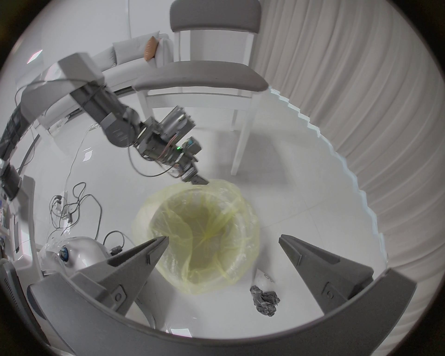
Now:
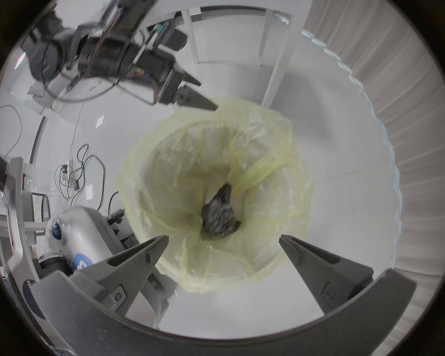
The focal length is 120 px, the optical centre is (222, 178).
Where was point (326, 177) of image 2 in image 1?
[289, 215]
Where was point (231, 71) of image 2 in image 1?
[211, 137]
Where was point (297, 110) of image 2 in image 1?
[261, 166]
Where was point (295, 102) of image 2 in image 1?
[259, 160]
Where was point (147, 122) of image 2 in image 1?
[144, 175]
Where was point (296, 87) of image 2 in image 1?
[261, 147]
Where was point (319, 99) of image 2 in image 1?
[280, 153]
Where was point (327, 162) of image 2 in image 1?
[288, 204]
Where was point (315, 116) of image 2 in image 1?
[276, 169]
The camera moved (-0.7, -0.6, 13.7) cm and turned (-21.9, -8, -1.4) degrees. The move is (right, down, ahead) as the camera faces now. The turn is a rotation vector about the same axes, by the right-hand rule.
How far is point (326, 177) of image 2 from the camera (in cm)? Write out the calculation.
Match in image 1: (289, 215)
Lens distortion: too large to triangulate
Depth by eye ≈ 37.3 cm
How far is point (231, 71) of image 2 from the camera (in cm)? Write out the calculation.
Match in image 1: (211, 137)
Lens distortion: too large to triangulate
Depth by eye ≈ 47.0 cm
